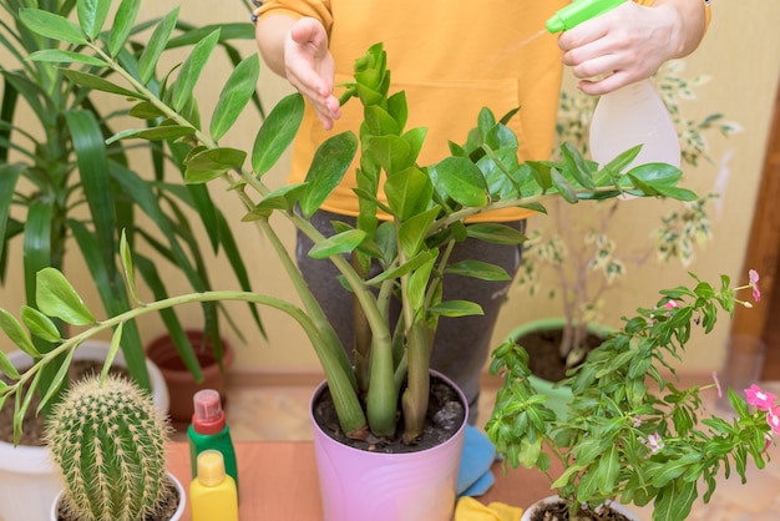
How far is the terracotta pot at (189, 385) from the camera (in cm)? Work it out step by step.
Edges: (187, 329), (187, 423)
Physical size ≈ 24.9 cm
Size in the image = 423 − 329 = 94 px
Focal length ≈ 790 px
Distance from the camera = focal length × physical size ÷ size in the image = 790 × 24.9 ÷ 94 = 209.3 cm
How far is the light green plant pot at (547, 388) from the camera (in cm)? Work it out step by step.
Edges: (606, 326), (557, 418)
Physical size ≈ 27.3 cm
Size in the image = √((606 − 557)² + (418 − 326)²) = 104 px
Distance from the camera = focal length × physical size ÷ size in the image = 790 × 27.3 ÷ 104 = 207.4 cm
